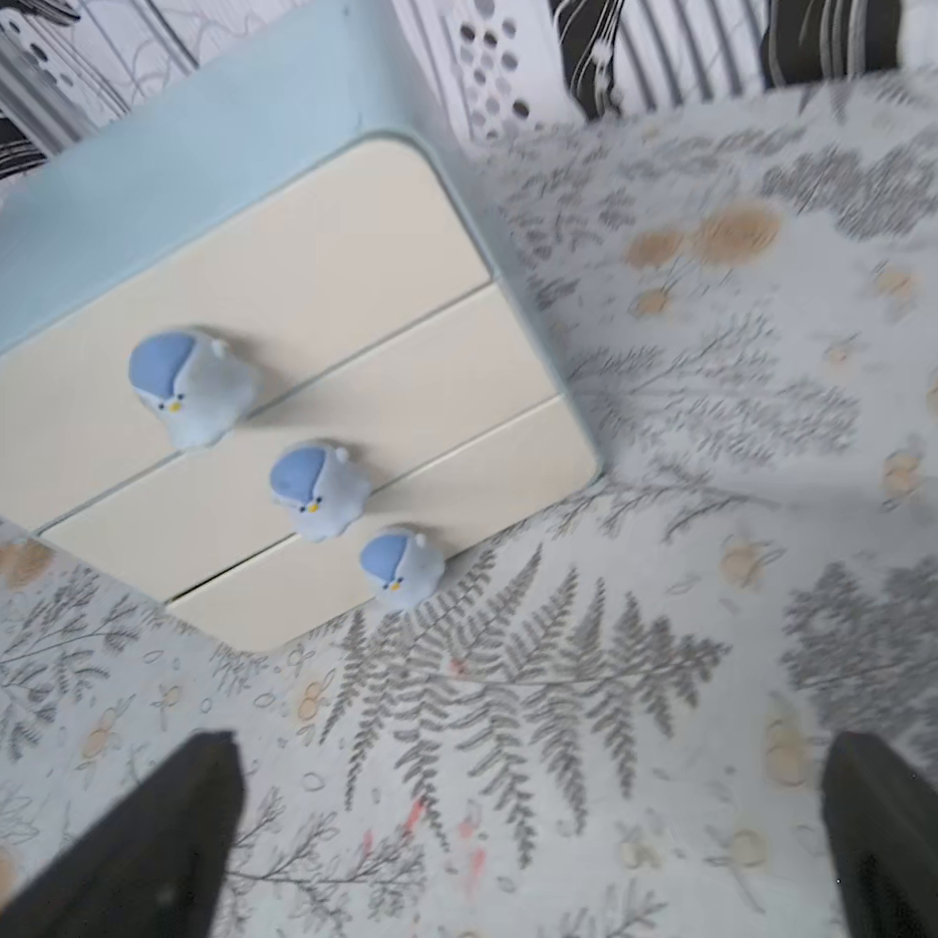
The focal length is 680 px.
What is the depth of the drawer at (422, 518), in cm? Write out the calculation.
True span ≈ 17.1 cm
Opposite edges: (207, 632), (583, 434)
Span in the image = √((583 − 207)² + (632 − 434)²) = 425 px
Depth = focal length × true span / span in the image = 680 × 17.1 / 425 = 27.4 cm
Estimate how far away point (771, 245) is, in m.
0.322
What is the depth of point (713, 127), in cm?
39.3
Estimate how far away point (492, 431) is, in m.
0.239
